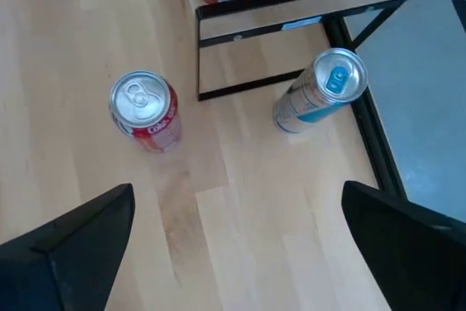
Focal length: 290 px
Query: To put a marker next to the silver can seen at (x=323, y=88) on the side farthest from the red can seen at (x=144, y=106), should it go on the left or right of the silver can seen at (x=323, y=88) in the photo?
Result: right
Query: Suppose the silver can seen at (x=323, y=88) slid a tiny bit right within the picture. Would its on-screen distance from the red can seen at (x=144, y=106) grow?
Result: yes
